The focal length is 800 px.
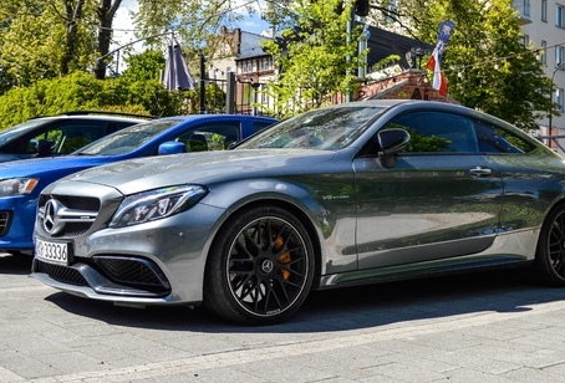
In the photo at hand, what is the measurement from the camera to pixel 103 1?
68.0 ft

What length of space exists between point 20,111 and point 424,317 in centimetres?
1440

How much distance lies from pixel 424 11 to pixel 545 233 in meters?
20.9

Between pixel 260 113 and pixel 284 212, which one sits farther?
pixel 260 113

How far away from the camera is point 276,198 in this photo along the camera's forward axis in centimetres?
507

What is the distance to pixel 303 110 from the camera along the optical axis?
1266 centimetres

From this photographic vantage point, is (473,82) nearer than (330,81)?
No

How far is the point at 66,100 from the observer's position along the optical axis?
1658 cm

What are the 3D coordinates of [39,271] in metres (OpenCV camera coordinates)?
(-1.66, 0.55, 5.51)

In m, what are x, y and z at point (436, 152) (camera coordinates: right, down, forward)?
(1.19, -0.30, 6.15)

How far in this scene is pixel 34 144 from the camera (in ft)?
30.7

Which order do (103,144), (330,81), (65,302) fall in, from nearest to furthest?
1. (65,302)
2. (103,144)
3. (330,81)

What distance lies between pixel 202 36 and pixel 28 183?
20.4 m

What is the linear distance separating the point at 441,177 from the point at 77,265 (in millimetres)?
2717

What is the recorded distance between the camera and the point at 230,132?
8.43 metres

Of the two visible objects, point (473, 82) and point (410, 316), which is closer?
point (410, 316)

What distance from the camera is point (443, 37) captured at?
21.7 metres

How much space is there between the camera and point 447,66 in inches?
1372

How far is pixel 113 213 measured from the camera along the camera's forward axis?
4944 millimetres

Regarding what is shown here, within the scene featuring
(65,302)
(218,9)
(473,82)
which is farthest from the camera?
(473,82)

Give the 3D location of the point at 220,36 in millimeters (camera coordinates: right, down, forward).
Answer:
(-2157, -5431, 27888)

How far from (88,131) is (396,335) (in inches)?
223

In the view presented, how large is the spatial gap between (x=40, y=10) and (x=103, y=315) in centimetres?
1850
